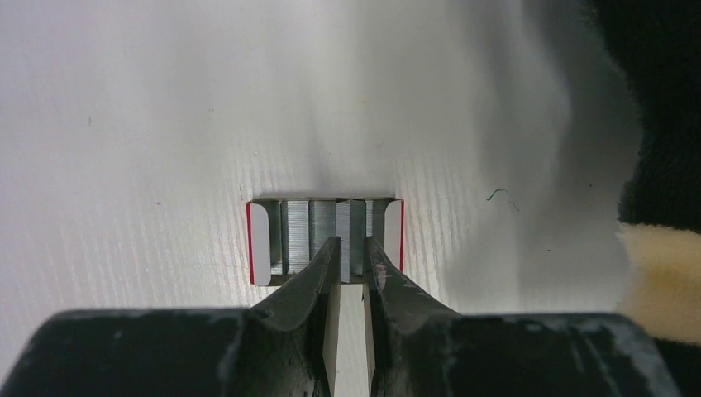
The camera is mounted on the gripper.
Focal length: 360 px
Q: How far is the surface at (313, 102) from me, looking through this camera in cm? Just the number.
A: 16.3
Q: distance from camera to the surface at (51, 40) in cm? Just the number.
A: 15.3
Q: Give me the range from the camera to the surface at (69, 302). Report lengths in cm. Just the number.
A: 16.9
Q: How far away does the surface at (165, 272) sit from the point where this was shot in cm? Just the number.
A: 16.9
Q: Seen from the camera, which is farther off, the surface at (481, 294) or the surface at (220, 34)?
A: surface at (481, 294)
